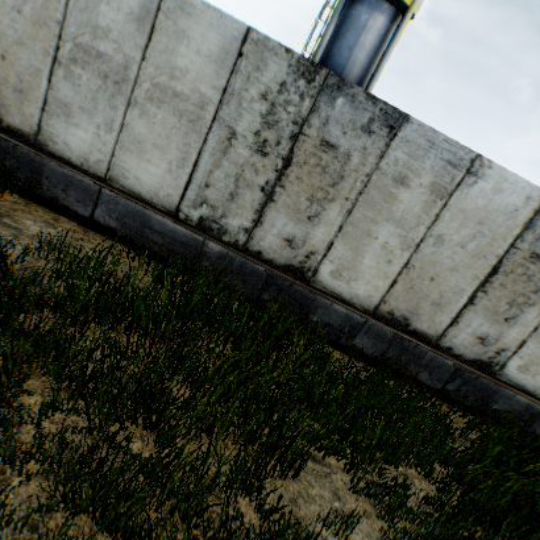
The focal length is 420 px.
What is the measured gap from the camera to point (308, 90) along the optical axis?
612 cm

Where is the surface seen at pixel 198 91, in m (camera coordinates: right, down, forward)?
(-1.04, -2.57, 6.26)

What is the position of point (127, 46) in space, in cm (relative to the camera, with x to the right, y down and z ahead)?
(-202, -314, 615)

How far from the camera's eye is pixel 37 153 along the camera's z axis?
6742 millimetres

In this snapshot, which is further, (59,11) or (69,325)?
(59,11)

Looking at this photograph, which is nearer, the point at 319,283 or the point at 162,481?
the point at 162,481

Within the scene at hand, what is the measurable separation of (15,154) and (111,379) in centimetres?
472

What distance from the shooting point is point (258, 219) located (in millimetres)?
6799

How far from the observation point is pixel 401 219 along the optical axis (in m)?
6.59

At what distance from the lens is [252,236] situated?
6.90 m

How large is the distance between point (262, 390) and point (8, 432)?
2.52 m

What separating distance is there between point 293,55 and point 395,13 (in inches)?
751

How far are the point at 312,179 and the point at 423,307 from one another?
282 cm

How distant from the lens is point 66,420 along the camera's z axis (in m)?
3.72

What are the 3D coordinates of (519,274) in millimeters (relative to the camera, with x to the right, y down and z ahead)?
(3957, 86, 6703)

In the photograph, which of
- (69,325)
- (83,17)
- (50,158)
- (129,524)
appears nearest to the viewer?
(129,524)

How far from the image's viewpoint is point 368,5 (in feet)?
69.3

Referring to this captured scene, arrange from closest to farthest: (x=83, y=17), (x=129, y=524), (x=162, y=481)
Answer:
(x=129, y=524), (x=162, y=481), (x=83, y=17)

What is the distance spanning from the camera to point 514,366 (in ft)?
23.8

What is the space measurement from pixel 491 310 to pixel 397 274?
1695 mm

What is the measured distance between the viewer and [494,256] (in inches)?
262

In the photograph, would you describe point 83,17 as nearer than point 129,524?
No

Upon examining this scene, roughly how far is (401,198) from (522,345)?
3.35 meters
